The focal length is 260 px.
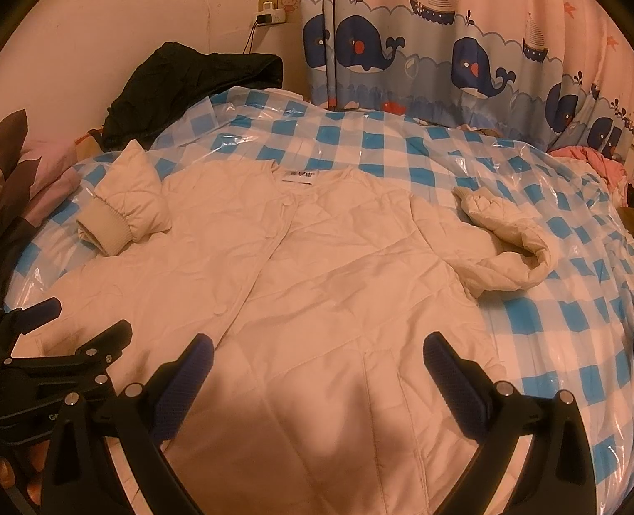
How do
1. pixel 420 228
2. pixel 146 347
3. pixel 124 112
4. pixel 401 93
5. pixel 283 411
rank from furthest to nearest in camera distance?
pixel 401 93 → pixel 124 112 → pixel 420 228 → pixel 146 347 → pixel 283 411

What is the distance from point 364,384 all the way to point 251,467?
10.2cm

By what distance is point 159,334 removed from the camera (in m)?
0.201

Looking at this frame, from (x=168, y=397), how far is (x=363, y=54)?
1.001 m

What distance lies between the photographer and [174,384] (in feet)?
0.232

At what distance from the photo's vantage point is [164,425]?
0.187 ft

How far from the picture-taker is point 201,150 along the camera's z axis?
0.490 metres

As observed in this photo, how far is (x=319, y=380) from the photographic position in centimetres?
17.4

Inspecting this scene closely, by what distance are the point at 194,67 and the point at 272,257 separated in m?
0.712

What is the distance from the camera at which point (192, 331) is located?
0.207m

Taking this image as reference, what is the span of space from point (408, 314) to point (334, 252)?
11.8 cm

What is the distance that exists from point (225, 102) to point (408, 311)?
2.191 feet

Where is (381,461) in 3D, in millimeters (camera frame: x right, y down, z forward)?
(42, 134, 125)

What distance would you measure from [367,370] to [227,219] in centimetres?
27.1

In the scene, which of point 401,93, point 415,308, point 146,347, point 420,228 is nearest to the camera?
point 146,347

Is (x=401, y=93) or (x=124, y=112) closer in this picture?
(x=124, y=112)

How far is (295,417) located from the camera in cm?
15.1

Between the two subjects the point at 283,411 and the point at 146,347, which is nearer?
the point at 283,411

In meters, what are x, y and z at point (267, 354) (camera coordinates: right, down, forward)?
(-0.039, 0.077, 0.190)

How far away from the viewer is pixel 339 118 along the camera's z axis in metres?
0.611

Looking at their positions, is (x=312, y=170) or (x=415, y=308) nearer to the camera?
(x=415, y=308)

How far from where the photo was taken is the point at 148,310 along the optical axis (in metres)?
0.220

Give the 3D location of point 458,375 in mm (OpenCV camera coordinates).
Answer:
(50, 42, 74)
